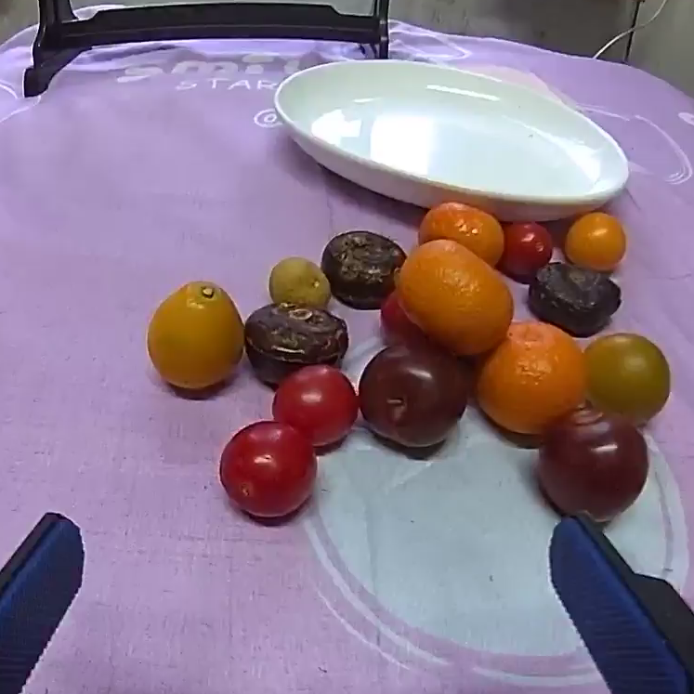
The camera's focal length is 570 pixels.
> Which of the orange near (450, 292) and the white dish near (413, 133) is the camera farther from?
white dish
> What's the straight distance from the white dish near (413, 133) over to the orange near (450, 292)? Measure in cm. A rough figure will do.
26
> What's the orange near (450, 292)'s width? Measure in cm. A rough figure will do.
5
